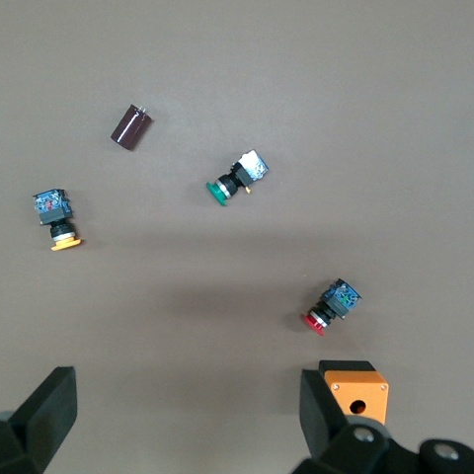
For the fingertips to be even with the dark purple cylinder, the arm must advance 34 cm.
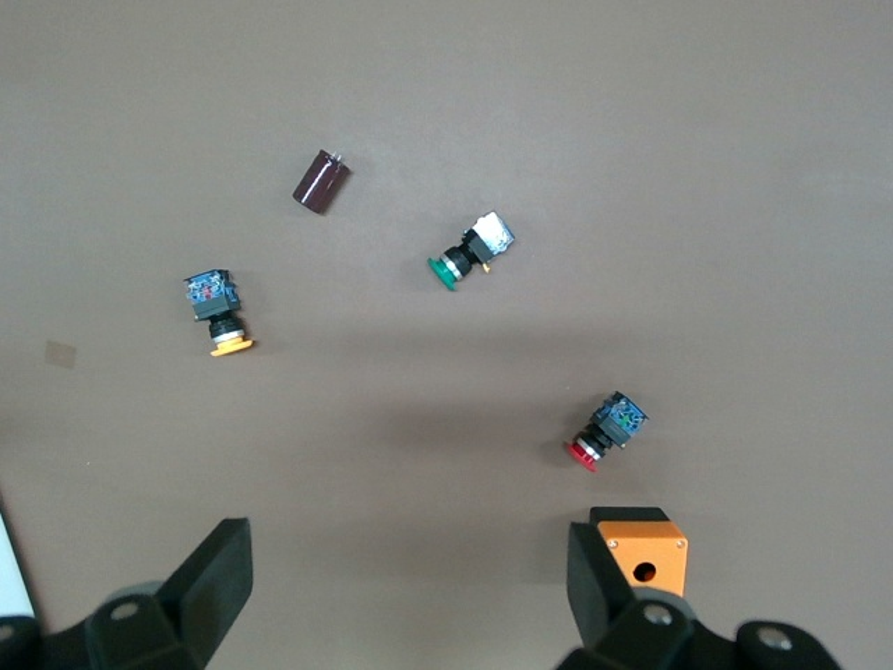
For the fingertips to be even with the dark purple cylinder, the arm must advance 34 cm.
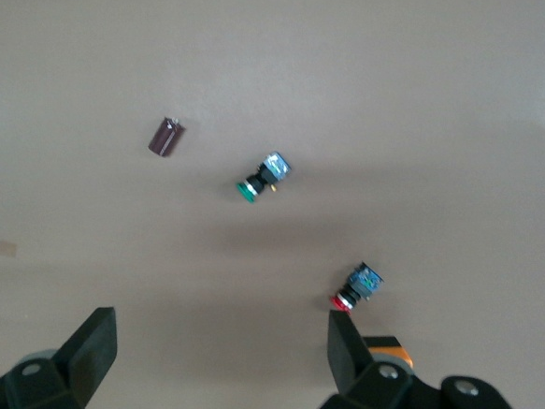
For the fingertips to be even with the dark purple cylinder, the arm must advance 36 cm.
